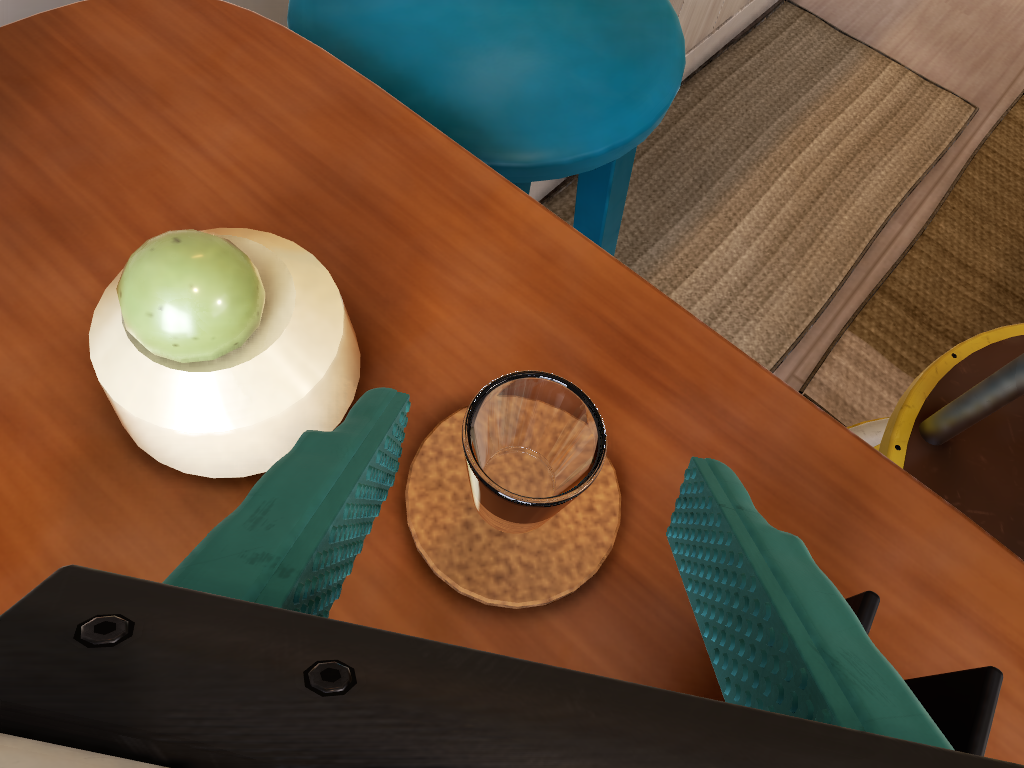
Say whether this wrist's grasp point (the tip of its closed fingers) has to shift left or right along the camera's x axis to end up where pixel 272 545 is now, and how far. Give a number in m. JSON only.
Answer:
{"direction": "left", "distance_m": 0.042}

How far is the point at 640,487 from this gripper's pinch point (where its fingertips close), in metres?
0.134

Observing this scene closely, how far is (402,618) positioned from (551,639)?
0.058 meters

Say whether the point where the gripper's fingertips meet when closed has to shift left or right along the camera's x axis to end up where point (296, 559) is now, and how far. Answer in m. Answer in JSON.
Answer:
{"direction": "left", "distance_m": 0.038}

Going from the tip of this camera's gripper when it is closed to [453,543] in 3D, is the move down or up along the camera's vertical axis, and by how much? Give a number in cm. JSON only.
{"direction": "down", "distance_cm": 4.1}

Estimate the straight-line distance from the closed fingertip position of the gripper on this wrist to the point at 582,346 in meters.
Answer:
0.160

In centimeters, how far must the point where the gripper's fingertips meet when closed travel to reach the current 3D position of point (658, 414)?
15.3

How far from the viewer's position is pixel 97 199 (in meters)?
0.344

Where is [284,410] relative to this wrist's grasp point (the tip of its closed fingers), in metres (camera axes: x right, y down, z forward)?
(-0.090, -0.012, 0.072)

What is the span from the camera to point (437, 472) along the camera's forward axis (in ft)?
0.957

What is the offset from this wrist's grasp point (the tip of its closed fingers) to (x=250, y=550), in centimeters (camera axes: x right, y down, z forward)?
(-4.4, 0.2, -8.6)

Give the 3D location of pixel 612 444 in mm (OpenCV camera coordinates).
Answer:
(45, 27, 315)

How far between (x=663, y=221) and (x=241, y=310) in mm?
1241

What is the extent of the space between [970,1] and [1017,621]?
2179mm

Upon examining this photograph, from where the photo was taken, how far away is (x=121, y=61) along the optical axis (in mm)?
388

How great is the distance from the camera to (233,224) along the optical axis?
34.6 centimetres

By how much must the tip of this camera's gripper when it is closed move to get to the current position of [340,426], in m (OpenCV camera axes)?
(-0.044, -0.012, -0.034)

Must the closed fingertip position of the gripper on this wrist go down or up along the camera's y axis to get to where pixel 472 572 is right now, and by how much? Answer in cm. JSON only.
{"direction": "down", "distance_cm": 5.2}

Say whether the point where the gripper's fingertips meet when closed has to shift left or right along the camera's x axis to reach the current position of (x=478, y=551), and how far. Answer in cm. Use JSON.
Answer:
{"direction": "left", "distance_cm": 2.1}

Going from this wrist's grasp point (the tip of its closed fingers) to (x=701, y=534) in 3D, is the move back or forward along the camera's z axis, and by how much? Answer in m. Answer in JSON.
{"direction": "back", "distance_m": 0.026}
